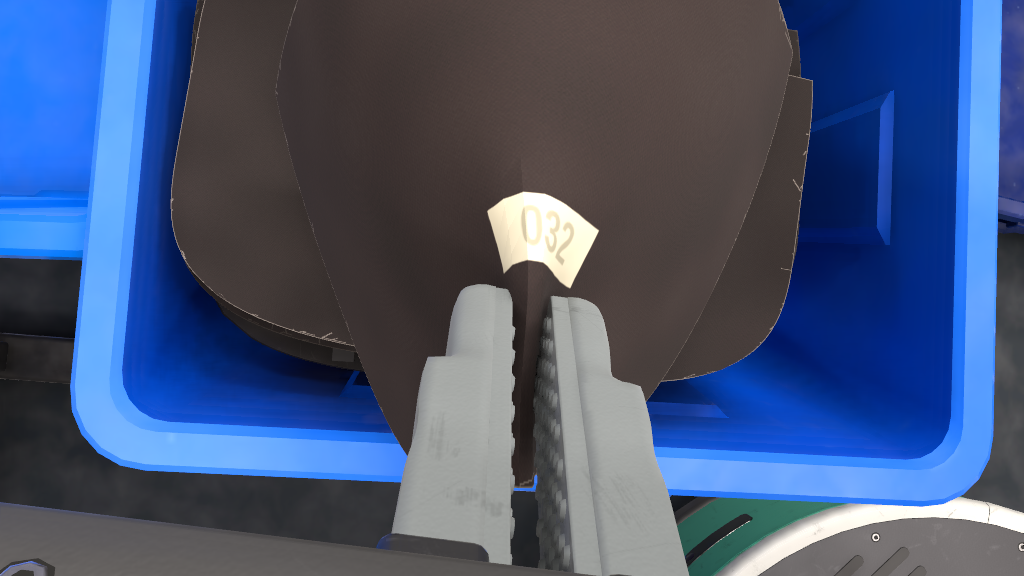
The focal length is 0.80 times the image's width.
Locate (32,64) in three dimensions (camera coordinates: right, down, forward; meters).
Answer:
(-0.398, -0.186, 0.680)

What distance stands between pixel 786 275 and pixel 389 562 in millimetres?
339

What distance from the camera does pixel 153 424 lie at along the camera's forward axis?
33.1 cm

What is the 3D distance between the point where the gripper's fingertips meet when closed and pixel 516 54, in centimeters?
5.8

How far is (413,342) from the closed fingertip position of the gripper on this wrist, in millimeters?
61

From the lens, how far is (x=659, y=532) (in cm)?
10.3

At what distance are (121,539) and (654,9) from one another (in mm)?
161

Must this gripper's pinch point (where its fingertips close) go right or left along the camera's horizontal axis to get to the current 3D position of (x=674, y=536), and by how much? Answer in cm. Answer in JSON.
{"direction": "right", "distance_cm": 1.8}

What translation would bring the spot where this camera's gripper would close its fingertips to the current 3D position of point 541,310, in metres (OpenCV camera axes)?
(0.003, -0.005, -0.008)

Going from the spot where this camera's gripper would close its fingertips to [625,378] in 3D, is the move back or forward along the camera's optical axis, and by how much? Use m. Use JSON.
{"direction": "forward", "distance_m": 0.070}

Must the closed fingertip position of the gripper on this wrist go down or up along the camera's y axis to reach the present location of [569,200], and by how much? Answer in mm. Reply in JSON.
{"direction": "up", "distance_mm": 27}

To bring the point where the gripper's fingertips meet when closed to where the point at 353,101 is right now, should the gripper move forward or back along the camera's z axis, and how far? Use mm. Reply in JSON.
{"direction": "forward", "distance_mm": 48}

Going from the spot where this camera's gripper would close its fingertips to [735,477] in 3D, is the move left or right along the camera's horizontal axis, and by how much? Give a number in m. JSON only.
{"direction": "right", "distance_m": 0.092}

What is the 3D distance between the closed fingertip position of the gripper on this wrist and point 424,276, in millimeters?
42

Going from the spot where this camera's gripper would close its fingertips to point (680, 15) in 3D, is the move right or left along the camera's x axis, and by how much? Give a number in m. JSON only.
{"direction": "right", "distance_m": 0.038}

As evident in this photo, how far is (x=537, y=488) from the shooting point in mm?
132

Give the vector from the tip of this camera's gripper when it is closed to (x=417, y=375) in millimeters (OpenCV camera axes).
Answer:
(-28, 14, 57)

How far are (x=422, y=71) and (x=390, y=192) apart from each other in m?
0.031

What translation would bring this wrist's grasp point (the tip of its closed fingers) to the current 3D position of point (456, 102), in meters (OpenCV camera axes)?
(-0.014, -0.049, 0.010)

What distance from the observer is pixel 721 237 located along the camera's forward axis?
0.261m
